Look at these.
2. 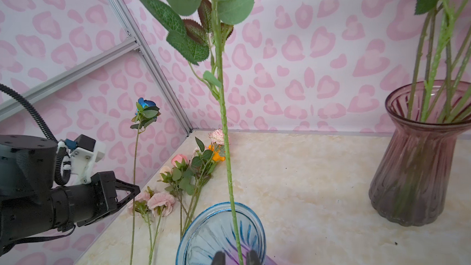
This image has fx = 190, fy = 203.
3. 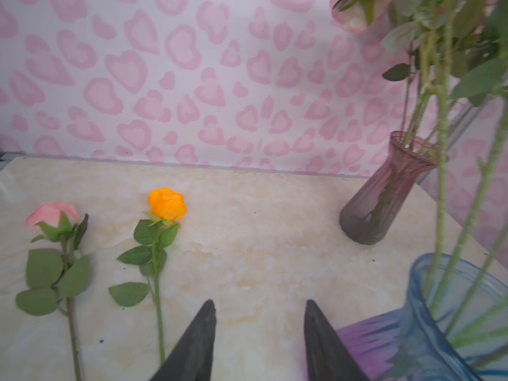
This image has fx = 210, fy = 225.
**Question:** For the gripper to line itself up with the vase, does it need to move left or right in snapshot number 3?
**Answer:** Right.

